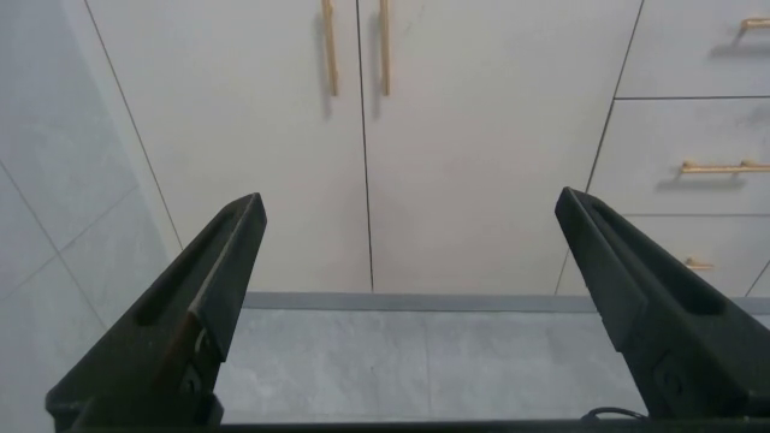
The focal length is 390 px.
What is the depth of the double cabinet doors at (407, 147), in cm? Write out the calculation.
Real size ~ 80.7 cm
Opposite edges: (144, 147), (597, 147)
Size in pixels = 597 - 144 = 453 px
Distance from the camera = focal length * real size / size in pixels = 390 * 80.7 / 453 = 69.5 cm
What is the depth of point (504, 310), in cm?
97.7
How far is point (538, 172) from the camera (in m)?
0.708
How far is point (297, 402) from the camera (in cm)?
81.9
